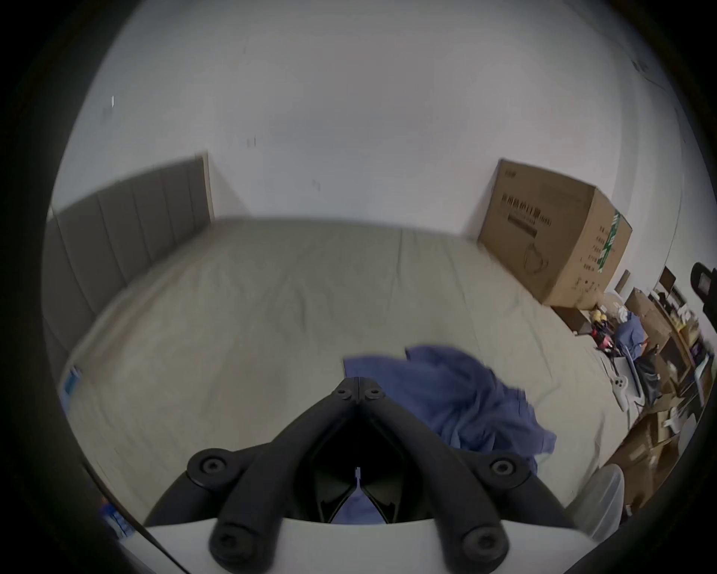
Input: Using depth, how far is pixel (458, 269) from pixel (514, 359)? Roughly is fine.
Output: 40 cm.
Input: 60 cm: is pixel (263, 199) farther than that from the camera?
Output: Yes.
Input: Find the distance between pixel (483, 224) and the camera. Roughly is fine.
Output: 105 cm.
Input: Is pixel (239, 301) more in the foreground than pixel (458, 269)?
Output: Yes.
